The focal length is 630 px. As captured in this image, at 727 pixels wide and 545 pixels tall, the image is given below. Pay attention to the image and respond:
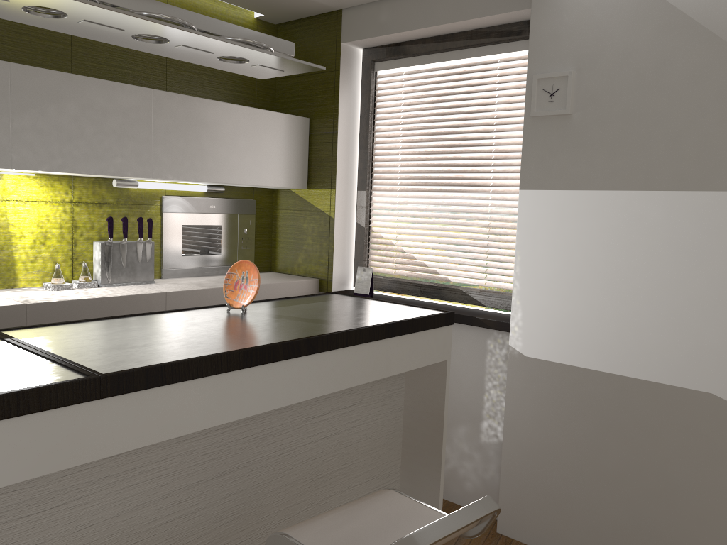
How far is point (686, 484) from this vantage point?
2.47 metres

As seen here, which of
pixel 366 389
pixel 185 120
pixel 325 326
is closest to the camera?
pixel 325 326

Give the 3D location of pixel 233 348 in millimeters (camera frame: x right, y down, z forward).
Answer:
(-361, 211, 1756)

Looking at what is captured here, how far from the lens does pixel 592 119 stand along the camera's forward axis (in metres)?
2.64

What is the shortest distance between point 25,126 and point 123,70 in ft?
2.60

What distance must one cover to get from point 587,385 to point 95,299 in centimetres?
219

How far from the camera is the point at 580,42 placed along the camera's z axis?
8.71 feet

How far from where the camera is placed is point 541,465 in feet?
9.41

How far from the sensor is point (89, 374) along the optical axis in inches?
56.0

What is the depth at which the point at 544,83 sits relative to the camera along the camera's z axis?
9.03ft

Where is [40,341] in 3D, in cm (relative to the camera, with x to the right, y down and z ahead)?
(-89, 19, 174)

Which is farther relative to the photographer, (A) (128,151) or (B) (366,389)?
(A) (128,151)

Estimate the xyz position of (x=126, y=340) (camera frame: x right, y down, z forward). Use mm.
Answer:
(-676, 194, 1797)

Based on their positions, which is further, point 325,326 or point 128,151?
point 128,151

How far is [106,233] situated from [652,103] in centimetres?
265

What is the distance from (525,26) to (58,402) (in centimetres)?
271

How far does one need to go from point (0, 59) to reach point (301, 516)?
2384 mm

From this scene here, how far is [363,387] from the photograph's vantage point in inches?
97.0

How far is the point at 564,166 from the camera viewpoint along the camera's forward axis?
2725mm

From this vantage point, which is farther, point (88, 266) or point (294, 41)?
point (294, 41)

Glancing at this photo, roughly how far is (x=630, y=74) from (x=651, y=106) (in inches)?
6.4

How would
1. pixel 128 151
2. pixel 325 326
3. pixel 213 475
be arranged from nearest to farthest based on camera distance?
pixel 213 475 < pixel 325 326 < pixel 128 151

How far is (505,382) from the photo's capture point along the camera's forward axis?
309cm
